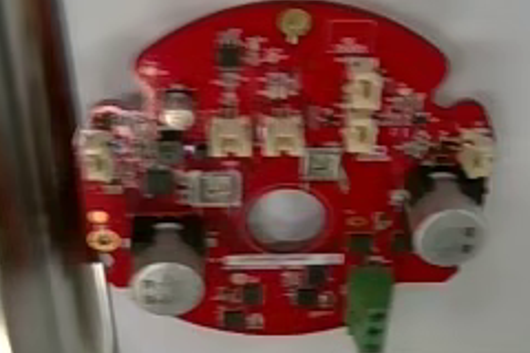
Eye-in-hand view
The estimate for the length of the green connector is 2.1 centimetres.
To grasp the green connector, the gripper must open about 1.0 centimetres.
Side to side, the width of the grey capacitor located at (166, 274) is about 1.5 centimetres.
